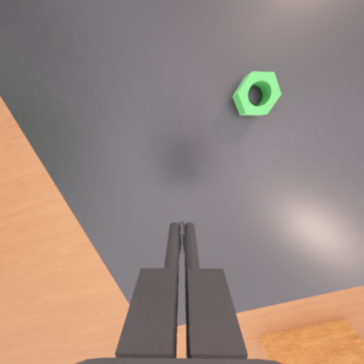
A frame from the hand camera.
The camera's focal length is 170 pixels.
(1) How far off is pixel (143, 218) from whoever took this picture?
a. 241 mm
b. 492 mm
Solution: a
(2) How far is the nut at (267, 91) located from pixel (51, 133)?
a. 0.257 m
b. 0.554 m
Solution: a
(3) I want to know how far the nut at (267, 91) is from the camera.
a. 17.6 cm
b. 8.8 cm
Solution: a
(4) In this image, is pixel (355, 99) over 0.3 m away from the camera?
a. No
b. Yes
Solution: a
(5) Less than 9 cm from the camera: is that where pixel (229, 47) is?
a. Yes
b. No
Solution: b
